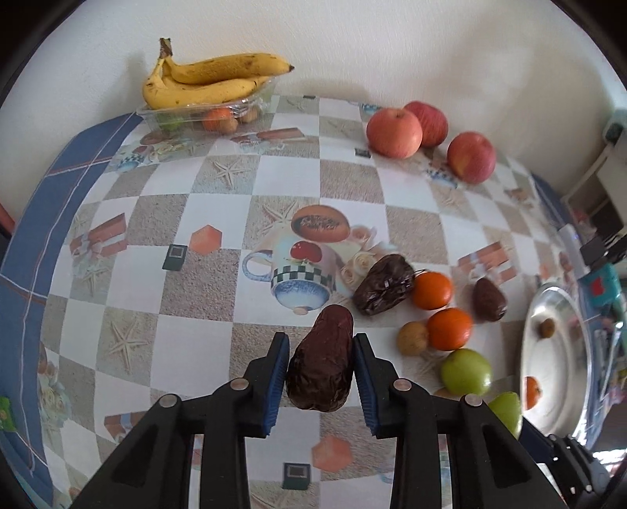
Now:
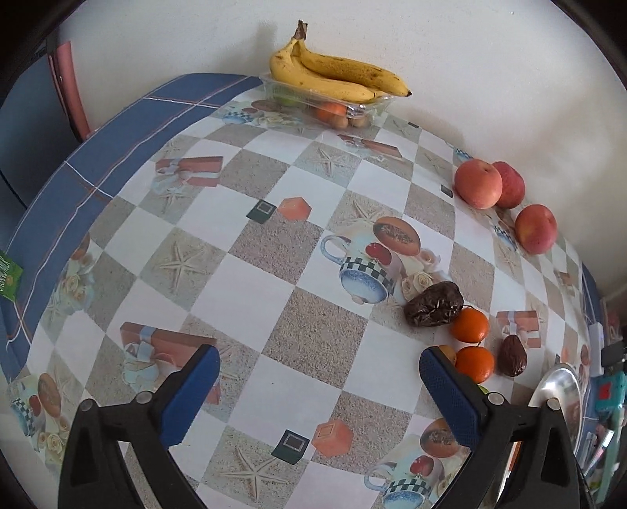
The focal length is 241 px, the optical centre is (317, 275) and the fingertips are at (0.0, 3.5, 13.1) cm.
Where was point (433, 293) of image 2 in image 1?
[378, 274]
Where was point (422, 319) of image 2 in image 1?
[375, 306]
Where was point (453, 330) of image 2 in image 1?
[415, 302]
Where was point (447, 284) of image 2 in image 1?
[390, 259]
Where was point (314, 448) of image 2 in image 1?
[318, 469]
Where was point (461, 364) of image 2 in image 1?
[434, 335]
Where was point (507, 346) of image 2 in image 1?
[479, 293]
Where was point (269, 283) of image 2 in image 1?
[206, 330]
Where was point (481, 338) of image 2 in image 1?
[446, 299]
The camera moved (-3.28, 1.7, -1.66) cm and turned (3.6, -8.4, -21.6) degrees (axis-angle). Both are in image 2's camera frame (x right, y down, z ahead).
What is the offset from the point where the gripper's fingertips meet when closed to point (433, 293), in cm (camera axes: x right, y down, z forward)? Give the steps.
Same point in image 1: (378, 274)
Lens distortion: small
Without the rotation = (378, 274) rotated by (-3.6, 8.4, 21.6) degrees = (410, 320)
Parallax in y = 320 − 293 = 27 px
Pixels from centre = 320 − 275 = 45 px
Depth = (focal length × move down − pixels from centre × move ahead) ÷ parallax = (241 × 1.7 − 45 × (-1.66)) ÷ 27 = (409.7 − (-74.7)) ÷ 27 = 484.4 ÷ 27 = 17.9 cm
Right of the camera ≈ 9.4 cm
Down from the camera ≈ 1.5 cm
From the fingertips = (right, down, depth) − fingertips = (9.4, 1.5, 17.9) − (0.0, 3.5, 13.1) = (9.4, -2.0, 4.8) cm
Is that point where the fingertips would close? no
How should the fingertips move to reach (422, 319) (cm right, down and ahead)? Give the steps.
Same point in image 1: (375, 306)
Lens distortion: too large to triangulate
Depth ≈ 18.8 cm
Right of the camera ≈ 8.9 cm
Down from the camera ≈ 3.7 cm
From the fingertips = (right, down, depth) − fingertips = (8.9, 3.7, 18.8) − (0.0, 3.5, 13.1) = (8.9, 0.2, 5.7) cm
Is that point where the fingertips would close? no
